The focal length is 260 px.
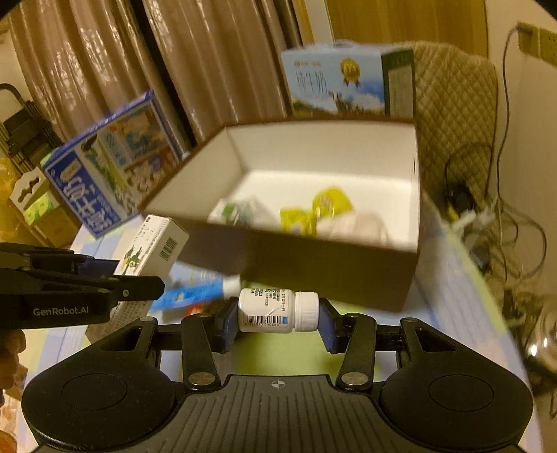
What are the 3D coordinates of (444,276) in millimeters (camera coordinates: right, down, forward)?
(210, 45, 280)

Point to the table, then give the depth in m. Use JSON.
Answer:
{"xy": [285, 355], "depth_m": 0.270}

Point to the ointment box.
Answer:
(153, 244)

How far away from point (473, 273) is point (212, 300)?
1.118ft

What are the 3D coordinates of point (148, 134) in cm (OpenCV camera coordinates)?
(-25.7, -21.1, 44.0)

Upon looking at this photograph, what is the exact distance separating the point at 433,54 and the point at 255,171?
0.577 metres

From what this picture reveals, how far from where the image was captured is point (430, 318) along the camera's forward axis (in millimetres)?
251

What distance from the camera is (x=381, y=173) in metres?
0.418

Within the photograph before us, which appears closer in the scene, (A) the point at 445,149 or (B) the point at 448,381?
(B) the point at 448,381

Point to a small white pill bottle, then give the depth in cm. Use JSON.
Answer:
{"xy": [276, 310], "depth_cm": 12.0}

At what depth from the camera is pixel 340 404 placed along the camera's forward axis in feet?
0.158

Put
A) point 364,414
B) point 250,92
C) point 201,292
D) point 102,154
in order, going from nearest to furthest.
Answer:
point 364,414
point 201,292
point 102,154
point 250,92

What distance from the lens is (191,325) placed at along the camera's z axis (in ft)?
0.283

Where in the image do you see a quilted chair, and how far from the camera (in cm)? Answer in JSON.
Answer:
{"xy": [452, 105], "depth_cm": 54.4}

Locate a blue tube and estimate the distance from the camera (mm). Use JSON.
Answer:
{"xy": [195, 290], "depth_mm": 335}

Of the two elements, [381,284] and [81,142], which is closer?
[381,284]

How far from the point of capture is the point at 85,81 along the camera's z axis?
3.600 ft

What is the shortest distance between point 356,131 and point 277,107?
1.240 m

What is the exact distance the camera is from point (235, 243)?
0.910 ft

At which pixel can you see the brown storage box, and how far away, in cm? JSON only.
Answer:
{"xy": [313, 268], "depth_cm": 25.5}

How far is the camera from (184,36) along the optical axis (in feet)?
3.460

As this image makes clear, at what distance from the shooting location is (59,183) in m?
0.397

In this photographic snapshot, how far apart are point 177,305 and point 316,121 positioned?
13.76 inches
